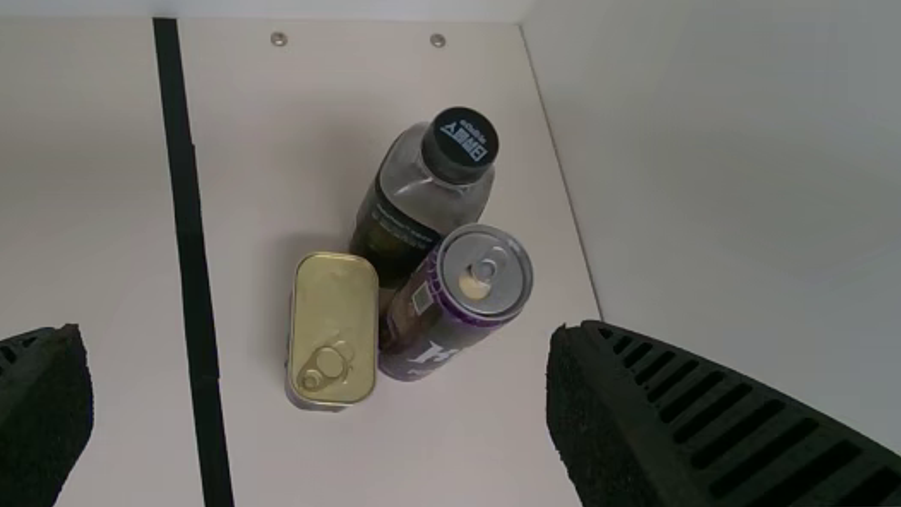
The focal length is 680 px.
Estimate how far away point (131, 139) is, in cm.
49.3
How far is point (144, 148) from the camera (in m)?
0.494
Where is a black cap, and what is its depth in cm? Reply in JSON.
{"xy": [459, 146], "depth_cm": 35.9}
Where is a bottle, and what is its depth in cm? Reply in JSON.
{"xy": [432, 184], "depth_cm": 37.9}
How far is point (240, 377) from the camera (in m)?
0.457
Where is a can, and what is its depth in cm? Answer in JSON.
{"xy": [471, 286], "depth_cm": 35.2}
